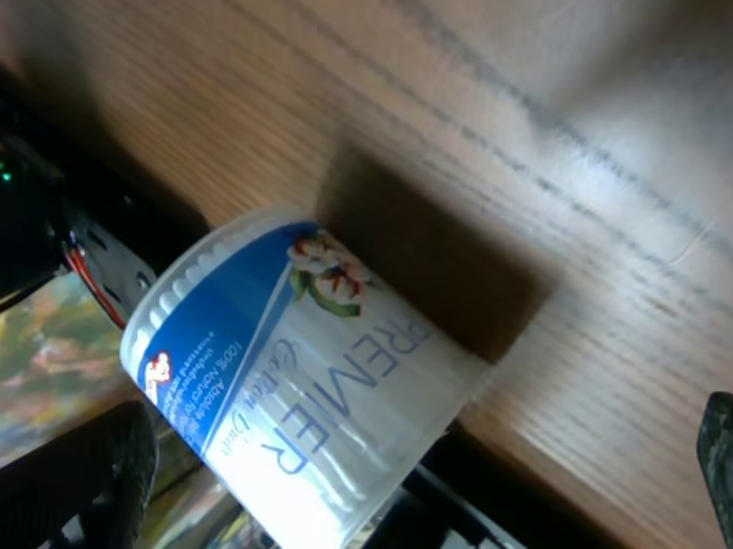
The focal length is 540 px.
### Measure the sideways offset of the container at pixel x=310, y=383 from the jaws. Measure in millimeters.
26 left

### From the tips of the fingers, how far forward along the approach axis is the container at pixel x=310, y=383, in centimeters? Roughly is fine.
3

